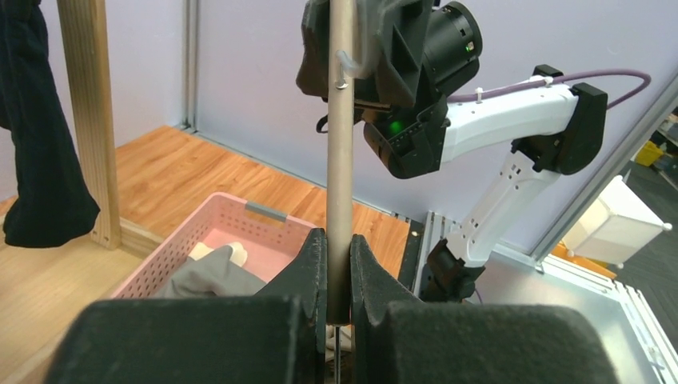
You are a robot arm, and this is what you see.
Give me the direct distance from point (183,211) to point (528,320). Use millimetres.
Answer:
The 3D distance between point (183,211) and point (528,320) comes to 746 mm.
Between point (648,186) and point (183,211), what's closest to the camera?
Answer:
Of point (648,186) and point (183,211), the lower depth value goes to point (183,211).
What's the camera's distance to point (210,259)? Use millimetres.
Answer:
The camera is separated from point (210,259) by 519 mm.
Is point (427,50) further back in the scene than point (647,222)?
Answer:
no
which is nearer, point (606,163) or point (528,320)
Answer:
Of point (606,163) and point (528,320), nearest the camera position is point (528,320).
dist point (647,222) to point (606,163)? Use millimetres.
Answer:
A straight line from point (647,222) to point (606,163) would be 1398 mm long.
